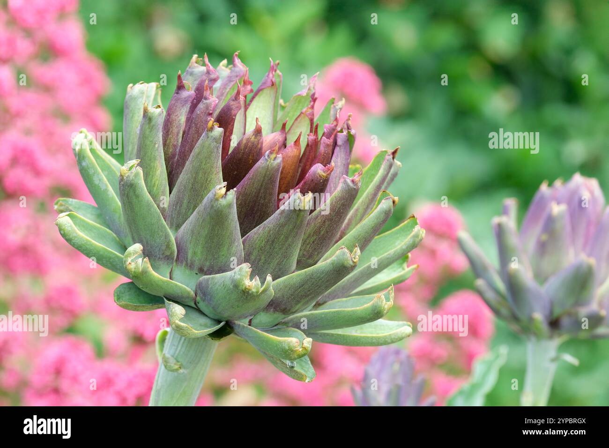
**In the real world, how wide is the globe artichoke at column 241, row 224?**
12.3 cm

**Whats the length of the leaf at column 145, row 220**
3.9 cm

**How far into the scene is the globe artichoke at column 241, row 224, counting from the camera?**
35.9 cm

